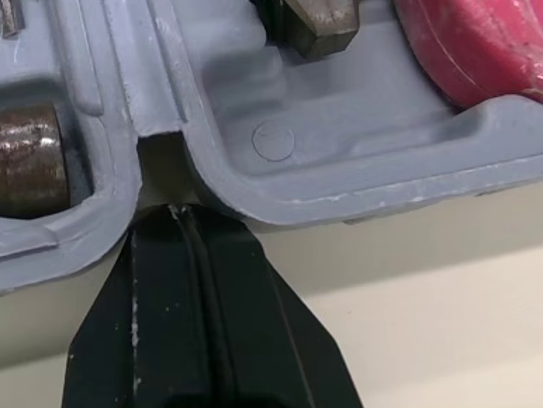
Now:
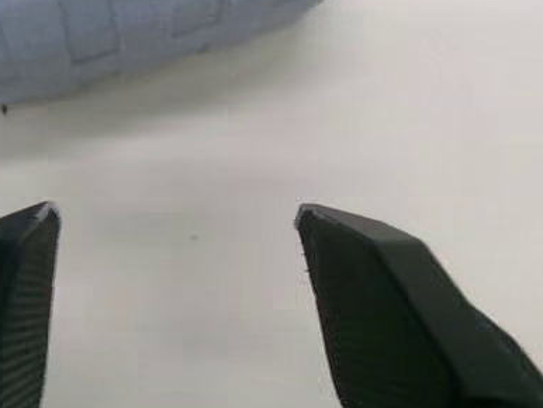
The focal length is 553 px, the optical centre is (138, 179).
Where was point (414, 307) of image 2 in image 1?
on the gripper
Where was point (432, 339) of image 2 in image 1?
on the gripper
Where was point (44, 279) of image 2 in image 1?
on the gripper
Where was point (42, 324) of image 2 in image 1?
on the gripper
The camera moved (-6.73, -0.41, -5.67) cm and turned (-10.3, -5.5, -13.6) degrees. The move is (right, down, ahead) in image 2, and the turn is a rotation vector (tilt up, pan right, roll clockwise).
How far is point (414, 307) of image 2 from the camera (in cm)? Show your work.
Same point in image 1: it moves with the camera, so can't triangulate
Depth ≈ 6.4 cm
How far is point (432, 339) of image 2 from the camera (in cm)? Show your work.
Same point in image 1: it moves with the camera, so can't triangulate
Depth ≈ 6.1 cm
